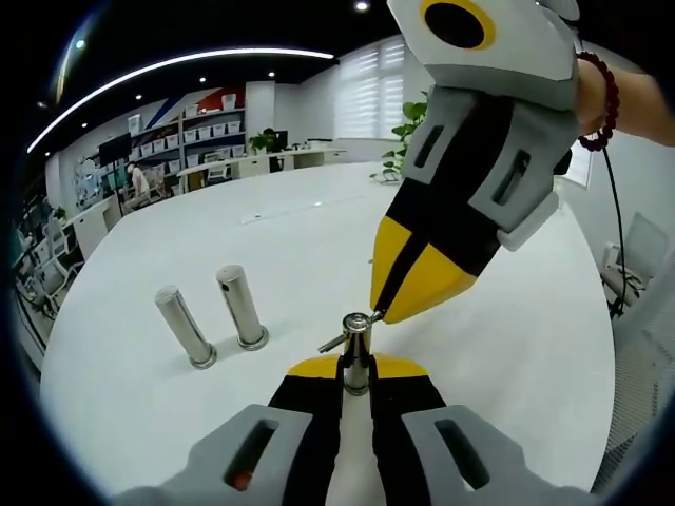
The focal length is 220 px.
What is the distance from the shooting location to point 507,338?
15.3 cm

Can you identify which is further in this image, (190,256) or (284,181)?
(284,181)

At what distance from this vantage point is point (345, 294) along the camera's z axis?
213mm

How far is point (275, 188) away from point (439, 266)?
64.8 centimetres

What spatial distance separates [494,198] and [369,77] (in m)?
3.899

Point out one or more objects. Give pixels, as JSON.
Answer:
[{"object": "ceiling light strip", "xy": [190, 57]}]

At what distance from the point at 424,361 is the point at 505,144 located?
145 millimetres

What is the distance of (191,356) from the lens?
0.400ft

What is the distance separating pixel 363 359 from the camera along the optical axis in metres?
0.108

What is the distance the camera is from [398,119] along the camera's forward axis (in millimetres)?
2628

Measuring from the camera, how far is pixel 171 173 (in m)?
3.275

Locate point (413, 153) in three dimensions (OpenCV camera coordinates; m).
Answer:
(0.030, -0.051, 0.100)

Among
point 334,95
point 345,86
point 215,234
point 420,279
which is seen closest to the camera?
point 420,279

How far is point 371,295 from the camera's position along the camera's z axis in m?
0.111

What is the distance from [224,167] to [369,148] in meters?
2.743

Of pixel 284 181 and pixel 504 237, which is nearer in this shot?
pixel 504 237

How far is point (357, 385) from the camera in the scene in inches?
4.71

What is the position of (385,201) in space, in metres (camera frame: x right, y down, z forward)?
(0.075, -0.125, 0.494)
